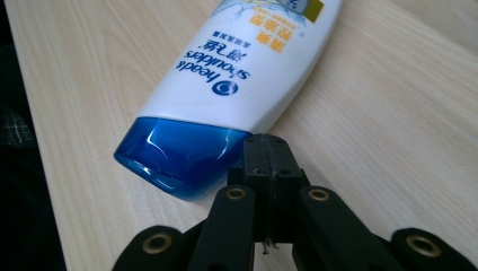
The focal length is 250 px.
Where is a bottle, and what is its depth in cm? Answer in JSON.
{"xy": [242, 68], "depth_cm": 11.5}
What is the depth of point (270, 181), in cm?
7.4
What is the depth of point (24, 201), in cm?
21.6
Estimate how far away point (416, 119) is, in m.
0.115
